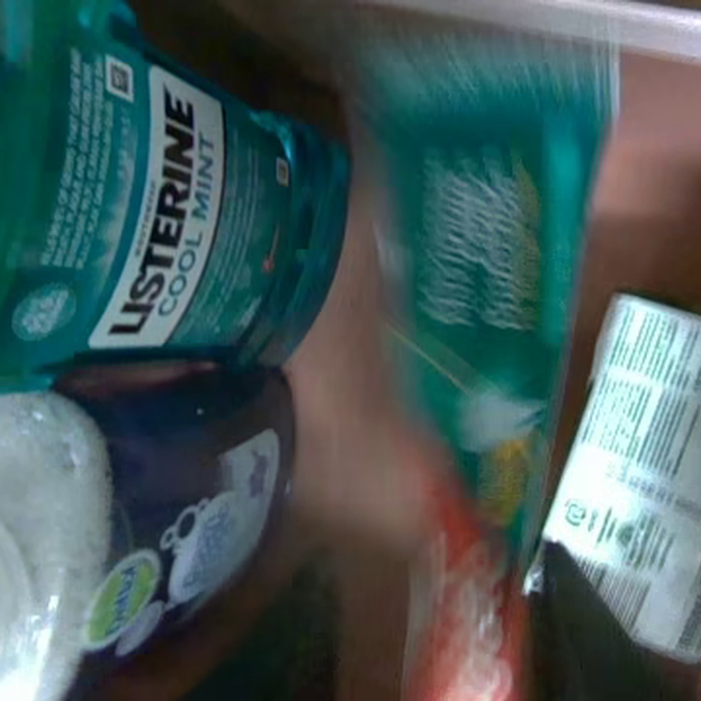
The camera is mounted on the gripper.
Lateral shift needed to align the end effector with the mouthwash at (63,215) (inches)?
Left by 2.3 inches.
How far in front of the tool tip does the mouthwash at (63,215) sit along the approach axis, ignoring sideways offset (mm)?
Roughly 34 millimeters.
